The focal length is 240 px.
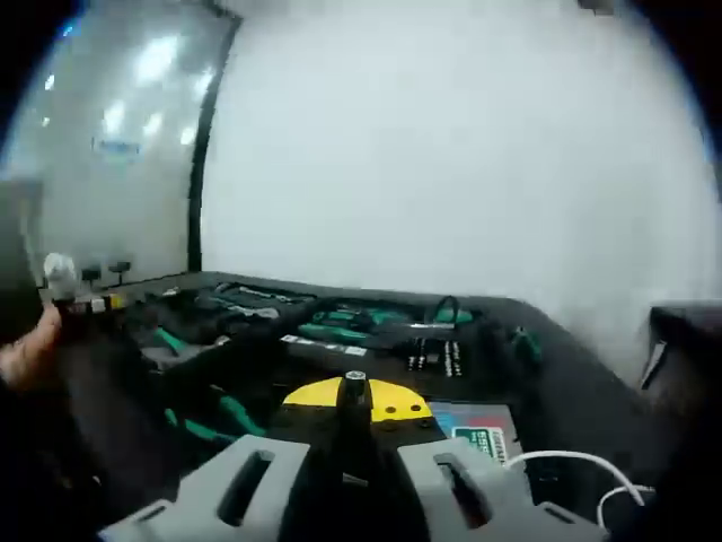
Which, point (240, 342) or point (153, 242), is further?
point (153, 242)

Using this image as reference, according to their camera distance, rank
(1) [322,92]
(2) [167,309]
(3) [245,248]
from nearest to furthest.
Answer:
(2) [167,309], (1) [322,92], (3) [245,248]

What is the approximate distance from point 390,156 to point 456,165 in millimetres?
183

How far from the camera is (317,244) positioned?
2.353 feet

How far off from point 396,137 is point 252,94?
26.67 inches

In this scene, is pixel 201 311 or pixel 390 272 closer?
pixel 201 311

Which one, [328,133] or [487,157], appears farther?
[328,133]

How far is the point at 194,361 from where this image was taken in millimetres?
178

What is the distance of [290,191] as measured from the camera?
0.723 m

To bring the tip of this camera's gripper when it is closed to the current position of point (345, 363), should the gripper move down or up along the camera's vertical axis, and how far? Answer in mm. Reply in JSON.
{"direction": "down", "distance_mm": 34}

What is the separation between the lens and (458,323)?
0.317 metres

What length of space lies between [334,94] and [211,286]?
68.5 centimetres

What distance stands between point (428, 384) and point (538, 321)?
339 millimetres

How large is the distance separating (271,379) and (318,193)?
0.612m

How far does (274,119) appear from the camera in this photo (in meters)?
0.707

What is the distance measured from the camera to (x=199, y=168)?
830 mm

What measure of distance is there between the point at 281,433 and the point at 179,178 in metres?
1.127

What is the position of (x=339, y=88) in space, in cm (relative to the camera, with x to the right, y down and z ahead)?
(-6.5, -59.8, 62.0)

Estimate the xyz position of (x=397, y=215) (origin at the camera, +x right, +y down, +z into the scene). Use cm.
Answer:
(10.6, -14.9, 62.9)

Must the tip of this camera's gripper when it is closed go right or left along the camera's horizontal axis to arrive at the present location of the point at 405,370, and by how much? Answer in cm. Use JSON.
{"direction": "right", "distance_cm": 3.2}

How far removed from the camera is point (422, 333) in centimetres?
29.0

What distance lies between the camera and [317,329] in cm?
29.8

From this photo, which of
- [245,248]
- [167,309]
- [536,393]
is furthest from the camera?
[245,248]

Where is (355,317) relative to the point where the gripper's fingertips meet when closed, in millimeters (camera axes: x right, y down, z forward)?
(-15, 15, 220)

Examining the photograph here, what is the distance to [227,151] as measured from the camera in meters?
0.794

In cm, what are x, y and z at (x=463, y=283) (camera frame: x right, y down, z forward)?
(28.0, 3.8, 59.6)

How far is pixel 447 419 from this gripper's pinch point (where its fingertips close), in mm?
70
